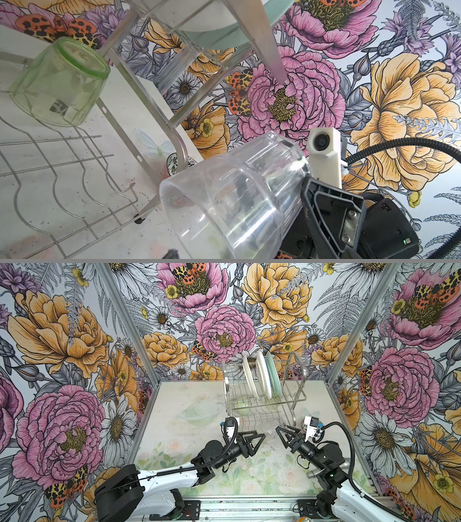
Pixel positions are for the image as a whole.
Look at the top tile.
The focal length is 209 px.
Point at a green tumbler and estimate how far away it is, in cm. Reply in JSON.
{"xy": [59, 84], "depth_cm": 25.8}
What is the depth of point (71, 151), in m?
0.34
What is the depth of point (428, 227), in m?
0.57
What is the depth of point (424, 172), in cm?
57.4
